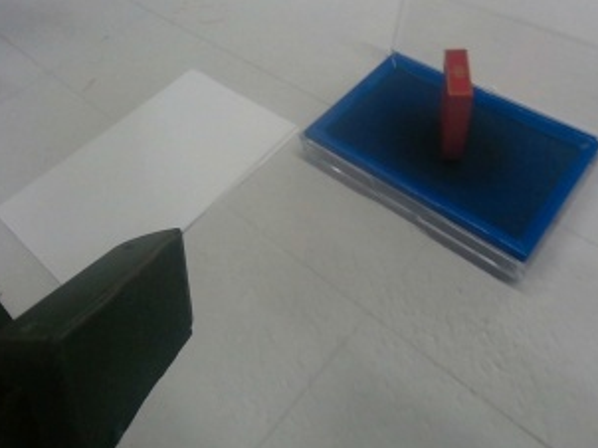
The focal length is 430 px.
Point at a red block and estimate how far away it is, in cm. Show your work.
Location: (456, 98)
Edge pixels: (457, 50), (457, 157)
Span in the image = 157 - 50 = 107 px
Physical span ≈ 5.0 cm
Depth = focal length × physical span / span in the image = 430 × 5.0 / 107 = 20.1 cm
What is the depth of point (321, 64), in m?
0.29
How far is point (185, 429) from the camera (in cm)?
17.3
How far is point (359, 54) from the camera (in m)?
0.30
